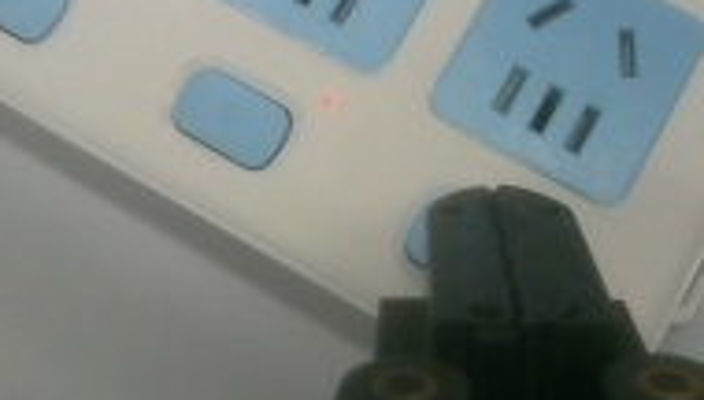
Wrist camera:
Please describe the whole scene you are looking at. A white power strip with blue socket panels and blue buttons lies diagonally across a plain grey surface. A small reddish light shows near one of the buttons. My dark gripper reaches in from the bottom right and partly covers another button.
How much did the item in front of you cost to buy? I can't tell its price from the photo.
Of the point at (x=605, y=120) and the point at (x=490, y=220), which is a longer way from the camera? The point at (x=605, y=120) is the more distant one.
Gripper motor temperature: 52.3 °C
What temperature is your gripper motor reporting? 52.3 °C
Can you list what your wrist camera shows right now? A power strip, a grey surface, my gripper
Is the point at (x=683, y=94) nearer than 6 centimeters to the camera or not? No.
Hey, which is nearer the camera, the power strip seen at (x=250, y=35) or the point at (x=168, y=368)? Pretty sure it's the power strip seen at (x=250, y=35).
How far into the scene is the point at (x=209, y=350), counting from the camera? The depth is 15.3 centimeters.
